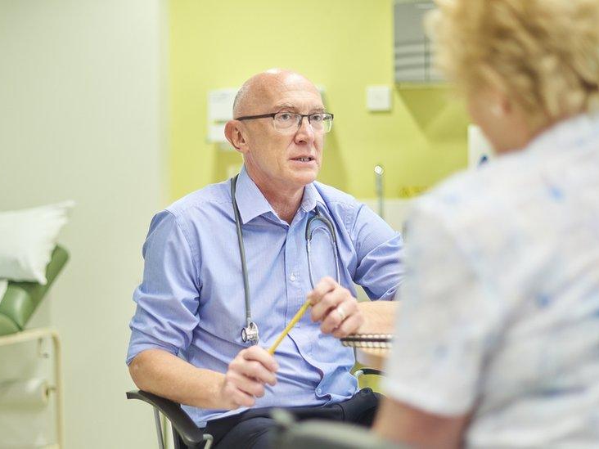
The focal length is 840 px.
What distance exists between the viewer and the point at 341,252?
83.7 inches

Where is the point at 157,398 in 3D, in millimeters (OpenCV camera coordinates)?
(-300, 368, 1777)

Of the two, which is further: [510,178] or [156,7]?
[156,7]

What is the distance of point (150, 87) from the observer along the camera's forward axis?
3639 mm

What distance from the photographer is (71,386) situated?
3.67 metres

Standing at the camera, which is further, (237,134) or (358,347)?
(237,134)

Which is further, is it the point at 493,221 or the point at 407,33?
the point at 407,33

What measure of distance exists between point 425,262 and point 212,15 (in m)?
3.35

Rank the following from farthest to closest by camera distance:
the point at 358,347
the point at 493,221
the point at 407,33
the point at 407,33
the point at 358,347
the point at 493,221

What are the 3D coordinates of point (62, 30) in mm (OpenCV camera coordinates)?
(-1043, -854, 3690)

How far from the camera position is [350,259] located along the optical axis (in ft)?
7.03

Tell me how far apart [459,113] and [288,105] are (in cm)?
177

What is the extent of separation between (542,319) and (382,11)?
10.5 ft

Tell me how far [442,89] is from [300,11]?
2.49 ft

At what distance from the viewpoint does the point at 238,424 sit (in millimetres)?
1856

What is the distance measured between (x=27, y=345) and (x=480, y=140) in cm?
210

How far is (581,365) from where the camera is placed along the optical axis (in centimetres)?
81

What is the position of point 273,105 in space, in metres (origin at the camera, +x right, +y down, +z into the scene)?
(-0.07, -0.31, 2.17)

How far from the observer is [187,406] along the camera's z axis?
2009 mm

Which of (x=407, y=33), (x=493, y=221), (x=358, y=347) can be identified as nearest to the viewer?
(x=493, y=221)

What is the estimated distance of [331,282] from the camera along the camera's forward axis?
165 centimetres

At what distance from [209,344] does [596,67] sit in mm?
1297

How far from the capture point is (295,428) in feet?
2.77
